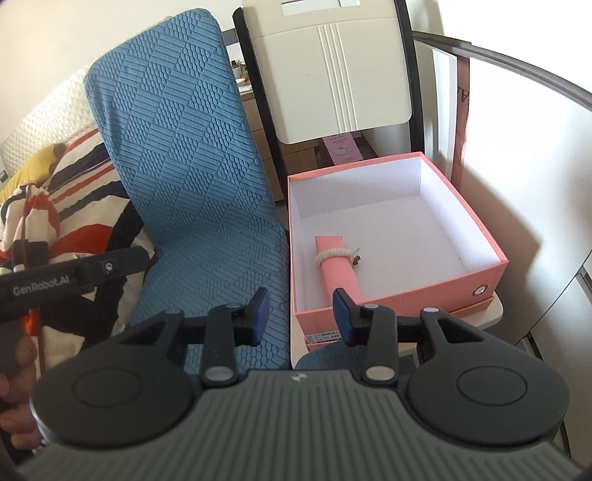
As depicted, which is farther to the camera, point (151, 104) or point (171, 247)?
point (171, 247)

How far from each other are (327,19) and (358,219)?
451mm

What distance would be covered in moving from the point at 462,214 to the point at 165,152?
0.63m

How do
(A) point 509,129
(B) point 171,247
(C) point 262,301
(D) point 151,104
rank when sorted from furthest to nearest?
(B) point 171,247 → (D) point 151,104 → (A) point 509,129 → (C) point 262,301

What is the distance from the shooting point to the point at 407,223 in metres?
0.57

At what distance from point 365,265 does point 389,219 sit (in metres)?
0.14

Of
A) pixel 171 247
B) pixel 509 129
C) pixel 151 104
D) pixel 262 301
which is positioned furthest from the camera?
pixel 171 247

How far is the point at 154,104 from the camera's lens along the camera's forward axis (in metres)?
0.50

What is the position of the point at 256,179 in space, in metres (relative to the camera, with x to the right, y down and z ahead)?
(-0.098, -0.117, 0.607)

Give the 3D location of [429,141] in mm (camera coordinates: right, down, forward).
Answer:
(365, -253, 686)

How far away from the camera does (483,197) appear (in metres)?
0.53

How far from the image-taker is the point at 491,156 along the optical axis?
0.47 meters

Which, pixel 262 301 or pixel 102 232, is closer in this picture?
pixel 262 301

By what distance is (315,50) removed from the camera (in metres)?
0.49

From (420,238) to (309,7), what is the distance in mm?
547

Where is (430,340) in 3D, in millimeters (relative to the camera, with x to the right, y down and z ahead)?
(38, 32, 69)

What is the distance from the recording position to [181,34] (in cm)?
41.4

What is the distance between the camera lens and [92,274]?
0.16 meters

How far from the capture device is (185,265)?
619mm

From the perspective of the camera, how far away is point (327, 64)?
1.669 ft

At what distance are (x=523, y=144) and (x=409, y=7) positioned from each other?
48.9cm

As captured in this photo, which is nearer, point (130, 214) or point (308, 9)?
point (308, 9)

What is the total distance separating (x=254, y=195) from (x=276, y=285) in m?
0.22
